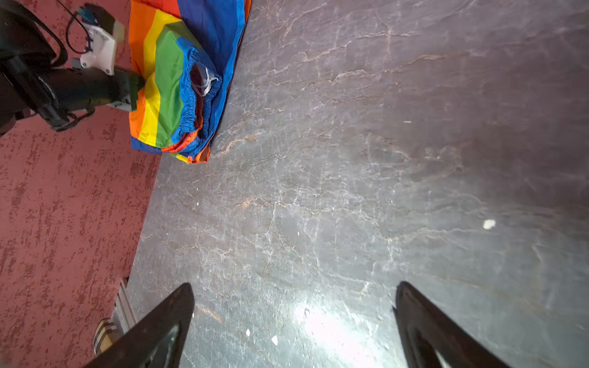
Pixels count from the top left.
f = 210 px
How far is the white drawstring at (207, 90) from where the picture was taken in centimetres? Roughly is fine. 38 cm
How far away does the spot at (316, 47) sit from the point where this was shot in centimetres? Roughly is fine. 28 cm
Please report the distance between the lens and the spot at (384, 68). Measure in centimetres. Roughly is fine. 22 cm
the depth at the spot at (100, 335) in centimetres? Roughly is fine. 53 cm
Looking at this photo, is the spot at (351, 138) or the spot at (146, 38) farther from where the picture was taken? the spot at (146, 38)
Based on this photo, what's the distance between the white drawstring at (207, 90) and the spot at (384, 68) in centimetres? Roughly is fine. 30 cm
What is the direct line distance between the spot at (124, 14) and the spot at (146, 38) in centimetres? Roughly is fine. 19 cm
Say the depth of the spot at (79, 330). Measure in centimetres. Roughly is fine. 56 cm
